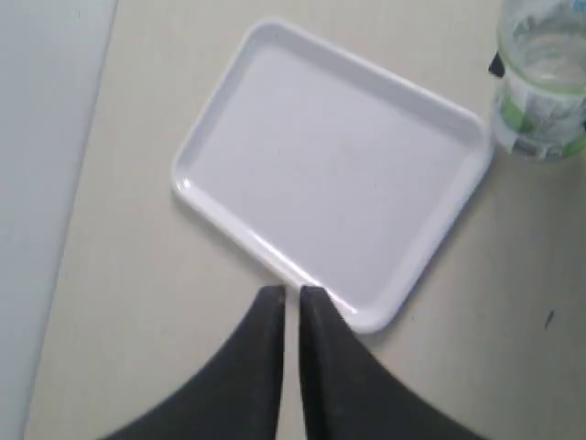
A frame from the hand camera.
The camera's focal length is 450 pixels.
To avoid the bottle, the gripper should sidestep left.
The tray near (329, 165) lies, in relation to the bottle, on the left side of it in the image.
Gripper direction (vertical, image) to get closer to the bottle: up.
